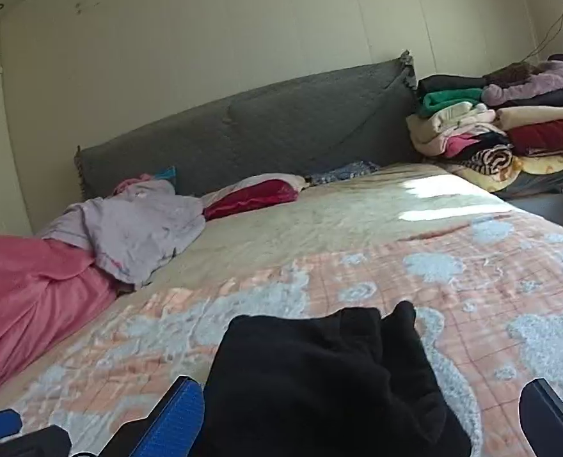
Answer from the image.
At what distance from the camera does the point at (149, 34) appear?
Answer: 2.30 metres
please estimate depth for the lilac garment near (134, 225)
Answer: 1.22 metres
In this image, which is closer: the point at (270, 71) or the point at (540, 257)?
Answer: the point at (540, 257)
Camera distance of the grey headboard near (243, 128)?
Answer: 2.20 metres
